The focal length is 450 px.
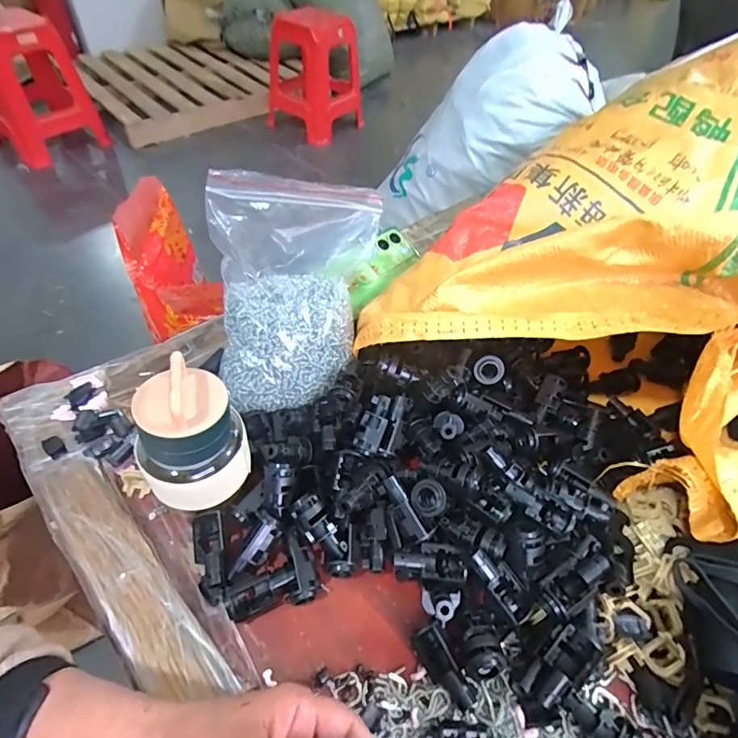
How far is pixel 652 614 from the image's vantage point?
336 mm

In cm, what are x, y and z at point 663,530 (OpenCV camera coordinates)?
(23.3, 12.8, 35.9)

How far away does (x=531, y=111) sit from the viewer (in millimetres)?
862

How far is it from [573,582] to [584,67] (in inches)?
39.56

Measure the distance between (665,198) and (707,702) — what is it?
0.479 metres

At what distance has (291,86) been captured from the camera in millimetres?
2208

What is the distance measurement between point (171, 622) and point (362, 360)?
0.252 metres

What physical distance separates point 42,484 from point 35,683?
16.9 cm

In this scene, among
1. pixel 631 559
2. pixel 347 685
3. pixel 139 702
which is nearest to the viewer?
pixel 139 702

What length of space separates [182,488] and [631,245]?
37.9cm

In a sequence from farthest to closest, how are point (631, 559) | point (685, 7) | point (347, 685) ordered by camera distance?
1. point (685, 7)
2. point (631, 559)
3. point (347, 685)

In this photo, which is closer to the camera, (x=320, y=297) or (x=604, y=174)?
(x=320, y=297)

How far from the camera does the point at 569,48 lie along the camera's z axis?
36.06 inches

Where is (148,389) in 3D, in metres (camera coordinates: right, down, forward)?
(-0.151, 0.014, 0.309)

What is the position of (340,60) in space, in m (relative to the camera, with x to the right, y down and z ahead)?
(-0.146, -1.565, 2.303)

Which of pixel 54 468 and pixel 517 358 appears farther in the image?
pixel 517 358

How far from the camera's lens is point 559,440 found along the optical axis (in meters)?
0.400

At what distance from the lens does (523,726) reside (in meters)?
0.291

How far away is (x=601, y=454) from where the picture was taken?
38.0 centimetres

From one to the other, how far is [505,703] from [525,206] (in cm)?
47.7

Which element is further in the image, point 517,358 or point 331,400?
point 517,358

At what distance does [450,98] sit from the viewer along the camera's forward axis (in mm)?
964

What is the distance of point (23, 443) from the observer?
37.8 centimetres
